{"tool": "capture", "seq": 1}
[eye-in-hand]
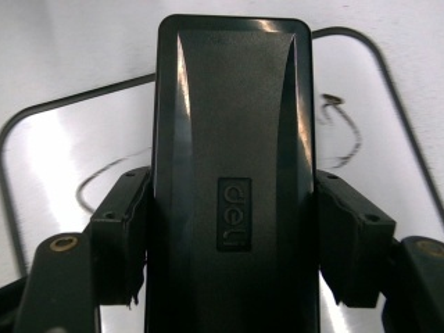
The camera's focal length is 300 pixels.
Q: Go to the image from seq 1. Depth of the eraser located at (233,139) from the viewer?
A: About 8.1 centimeters.
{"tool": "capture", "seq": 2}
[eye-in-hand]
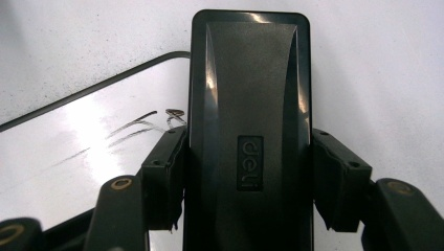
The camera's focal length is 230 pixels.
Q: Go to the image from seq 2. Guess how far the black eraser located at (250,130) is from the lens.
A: About 7.9 centimeters.
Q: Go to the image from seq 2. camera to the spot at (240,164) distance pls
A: About 7.8 centimeters.
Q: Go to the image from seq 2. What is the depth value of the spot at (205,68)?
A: About 8.1 centimeters.
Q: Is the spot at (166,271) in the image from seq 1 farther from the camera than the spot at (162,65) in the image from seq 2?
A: No.
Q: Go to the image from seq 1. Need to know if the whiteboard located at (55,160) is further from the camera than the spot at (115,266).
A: Yes.
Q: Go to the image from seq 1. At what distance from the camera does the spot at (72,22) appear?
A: About 12.3 centimeters.
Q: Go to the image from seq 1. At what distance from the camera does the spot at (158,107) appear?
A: About 8.1 centimeters.
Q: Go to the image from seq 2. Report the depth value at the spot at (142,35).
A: About 12.5 centimeters.
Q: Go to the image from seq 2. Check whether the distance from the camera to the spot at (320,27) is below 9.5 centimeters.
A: No.
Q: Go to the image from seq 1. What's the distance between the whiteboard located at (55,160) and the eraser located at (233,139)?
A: About 7.4 centimeters.
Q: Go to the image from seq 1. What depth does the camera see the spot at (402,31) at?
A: About 14.3 centimeters.
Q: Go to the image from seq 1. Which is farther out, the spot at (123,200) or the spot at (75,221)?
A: The spot at (75,221).
